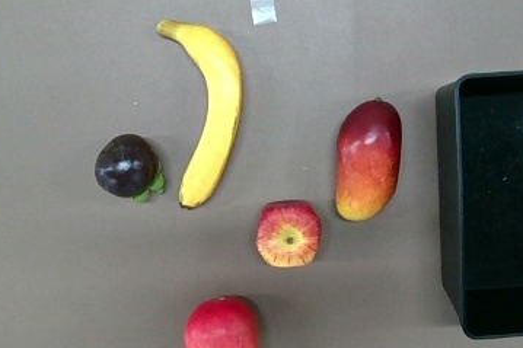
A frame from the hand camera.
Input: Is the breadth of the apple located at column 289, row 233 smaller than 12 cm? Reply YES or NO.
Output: YES
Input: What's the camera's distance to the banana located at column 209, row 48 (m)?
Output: I'd estimate 0.552 m.
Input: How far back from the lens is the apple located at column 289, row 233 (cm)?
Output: Roughly 54.2 cm from the viewpoint.
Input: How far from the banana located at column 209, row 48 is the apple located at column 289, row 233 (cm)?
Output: Roughly 19.6 cm in a straight line.
